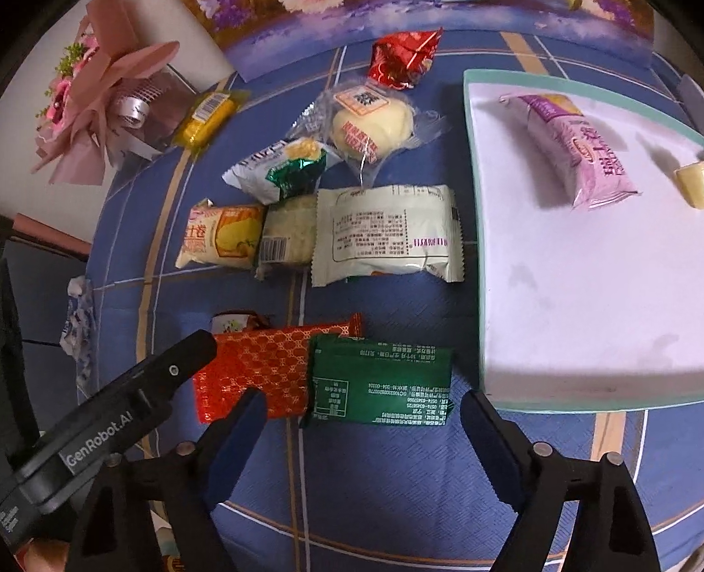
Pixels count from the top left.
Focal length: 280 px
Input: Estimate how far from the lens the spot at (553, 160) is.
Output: Approximately 5.2 in.
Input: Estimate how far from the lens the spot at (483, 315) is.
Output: Approximately 4.8 in.
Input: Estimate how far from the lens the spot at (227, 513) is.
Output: Approximately 6.8 in.
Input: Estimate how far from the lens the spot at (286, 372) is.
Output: Approximately 6.2 in.
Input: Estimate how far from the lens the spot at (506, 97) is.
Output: Approximately 5.6 in.
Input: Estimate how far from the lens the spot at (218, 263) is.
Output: Approximately 8.2 in.
